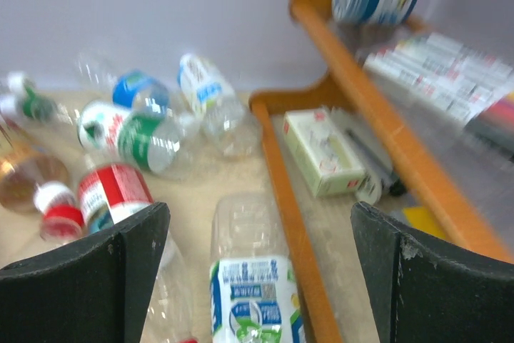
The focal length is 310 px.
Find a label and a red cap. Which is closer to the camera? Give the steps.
Label: at (255, 311), depth ≈ 20.3 cm
Red cap: at (62, 224), depth ≈ 26.9 cm
Depths: 20.3 < 26.9
Closer: label
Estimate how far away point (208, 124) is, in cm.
36.6
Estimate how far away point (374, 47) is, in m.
0.268
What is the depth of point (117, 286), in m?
0.097
